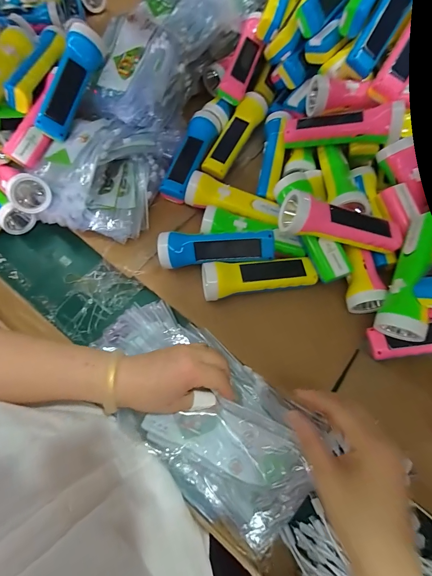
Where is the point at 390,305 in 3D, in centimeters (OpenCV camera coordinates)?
(21.7, 2.2, 36.4)

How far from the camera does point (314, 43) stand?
0.444 metres

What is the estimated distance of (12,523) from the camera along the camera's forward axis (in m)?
0.180

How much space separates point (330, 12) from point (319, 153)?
0.204 m

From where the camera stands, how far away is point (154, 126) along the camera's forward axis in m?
0.468

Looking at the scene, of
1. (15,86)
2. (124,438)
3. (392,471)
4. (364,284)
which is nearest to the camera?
(392,471)

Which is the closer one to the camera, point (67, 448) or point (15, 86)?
point (67, 448)

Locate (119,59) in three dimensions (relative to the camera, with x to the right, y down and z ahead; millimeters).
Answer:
(-153, -364, 466)

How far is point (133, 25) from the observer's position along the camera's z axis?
18.67 inches

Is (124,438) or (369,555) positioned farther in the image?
(124,438)

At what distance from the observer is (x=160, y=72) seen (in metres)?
0.442

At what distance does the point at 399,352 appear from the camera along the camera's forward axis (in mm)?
373

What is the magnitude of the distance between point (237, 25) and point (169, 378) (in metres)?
0.567

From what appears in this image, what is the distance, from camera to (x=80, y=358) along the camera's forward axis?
1.018ft

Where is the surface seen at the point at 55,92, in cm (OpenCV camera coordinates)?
(-24.8, -30.3, 45.2)

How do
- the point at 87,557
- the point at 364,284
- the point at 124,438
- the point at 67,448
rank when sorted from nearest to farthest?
the point at 87,557
the point at 67,448
the point at 124,438
the point at 364,284

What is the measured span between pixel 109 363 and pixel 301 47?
54.0 centimetres

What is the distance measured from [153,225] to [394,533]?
1.466 ft

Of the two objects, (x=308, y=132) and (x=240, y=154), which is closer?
(x=308, y=132)

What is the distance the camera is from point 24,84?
0.445 m

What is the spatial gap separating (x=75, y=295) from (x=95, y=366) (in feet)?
0.638

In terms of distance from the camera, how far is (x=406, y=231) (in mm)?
389

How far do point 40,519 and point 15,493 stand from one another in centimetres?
2.4
